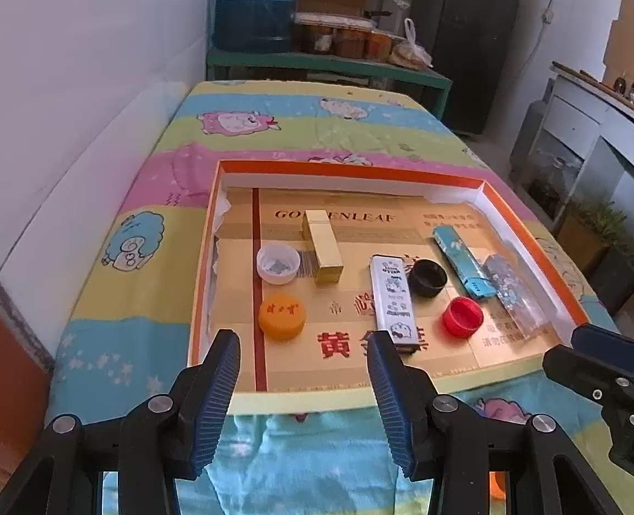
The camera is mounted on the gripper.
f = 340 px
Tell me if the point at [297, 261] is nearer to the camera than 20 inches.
yes
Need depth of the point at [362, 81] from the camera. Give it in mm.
1662 millimetres
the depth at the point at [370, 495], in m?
0.147 metres
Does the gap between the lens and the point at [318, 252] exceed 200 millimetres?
yes
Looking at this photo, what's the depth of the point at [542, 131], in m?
1.250 metres
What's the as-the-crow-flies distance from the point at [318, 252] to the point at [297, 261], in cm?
1.6 centimetres
